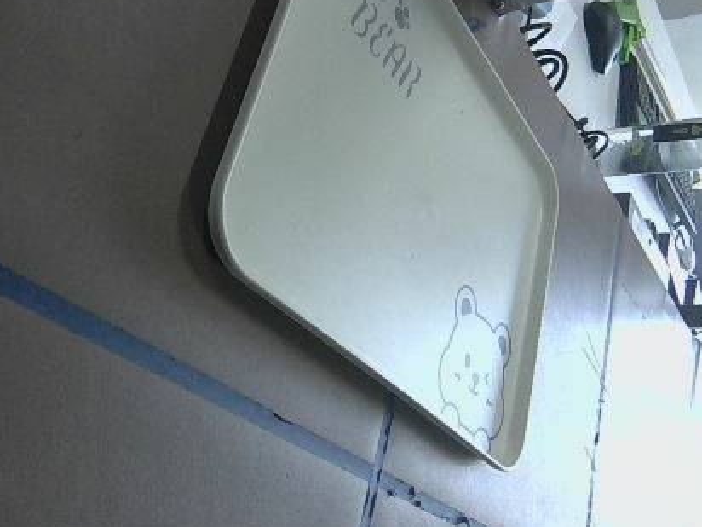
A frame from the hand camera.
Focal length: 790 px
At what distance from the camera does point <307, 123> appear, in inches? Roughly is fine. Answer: Estimated at 17 inches.
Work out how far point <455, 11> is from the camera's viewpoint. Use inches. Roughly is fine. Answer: I'd estimate 22 inches.
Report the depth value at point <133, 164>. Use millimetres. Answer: Its depth is about 321 millimetres.
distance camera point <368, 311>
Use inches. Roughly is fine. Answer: 18 inches.
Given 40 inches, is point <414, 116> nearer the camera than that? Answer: yes
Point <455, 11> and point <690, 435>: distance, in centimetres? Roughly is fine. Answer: Approximately 82 centimetres.
